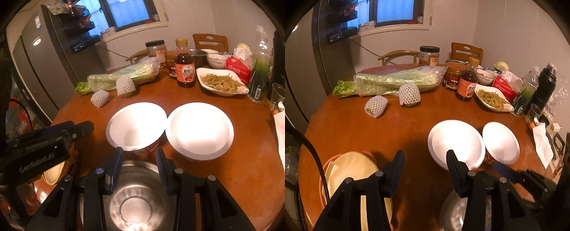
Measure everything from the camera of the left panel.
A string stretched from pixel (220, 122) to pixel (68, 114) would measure 531mm.
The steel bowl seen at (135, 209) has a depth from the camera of 128mm.
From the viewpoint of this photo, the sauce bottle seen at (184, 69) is 268mm away.
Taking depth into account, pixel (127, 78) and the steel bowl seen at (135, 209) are 333mm apart.
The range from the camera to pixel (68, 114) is 417mm.
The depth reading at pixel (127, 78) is 320mm.
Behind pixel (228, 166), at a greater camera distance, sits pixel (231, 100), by 94mm.
